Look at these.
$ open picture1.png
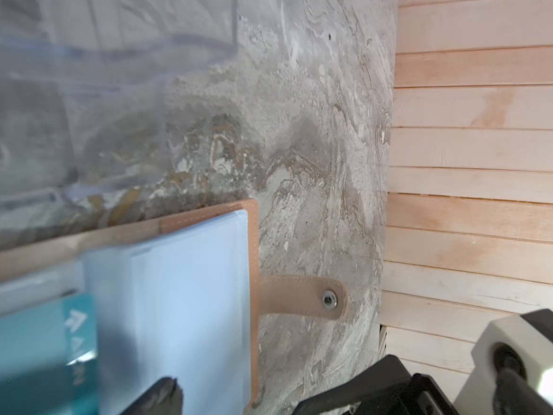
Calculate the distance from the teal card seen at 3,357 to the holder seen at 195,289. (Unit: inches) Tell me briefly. I get 2.2 inches.
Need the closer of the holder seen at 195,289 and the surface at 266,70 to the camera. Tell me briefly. The holder seen at 195,289, I think.
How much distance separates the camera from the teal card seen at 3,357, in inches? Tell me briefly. Depth: 3.1 inches.
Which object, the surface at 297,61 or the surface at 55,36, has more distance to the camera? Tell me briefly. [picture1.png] The surface at 297,61 is further away.
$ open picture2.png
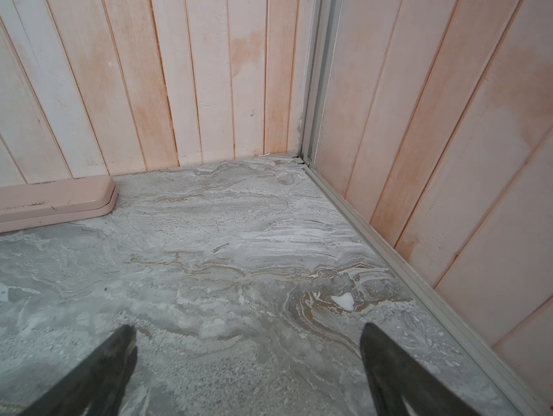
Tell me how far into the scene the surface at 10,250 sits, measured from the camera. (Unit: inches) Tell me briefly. It's 9.9 inches away.
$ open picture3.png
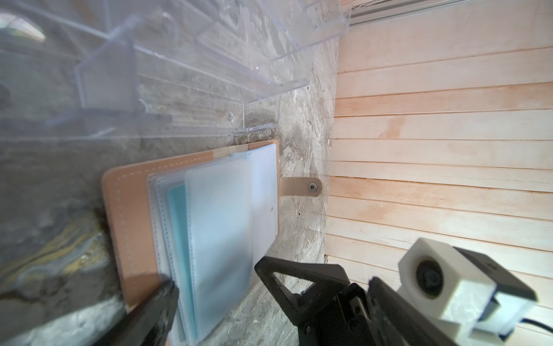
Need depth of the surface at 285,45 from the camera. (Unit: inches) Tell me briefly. 8.4 inches or so.
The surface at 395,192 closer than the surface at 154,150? no
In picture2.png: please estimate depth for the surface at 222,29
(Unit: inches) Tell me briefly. It's about 14.8 inches away.
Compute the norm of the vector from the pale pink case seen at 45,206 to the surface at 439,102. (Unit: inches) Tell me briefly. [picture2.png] Estimated: 19.6 inches.
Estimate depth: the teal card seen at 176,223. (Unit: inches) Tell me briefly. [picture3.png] It's about 3.7 inches away.
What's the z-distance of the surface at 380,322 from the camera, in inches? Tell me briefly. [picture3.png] 3.3 inches from the camera.
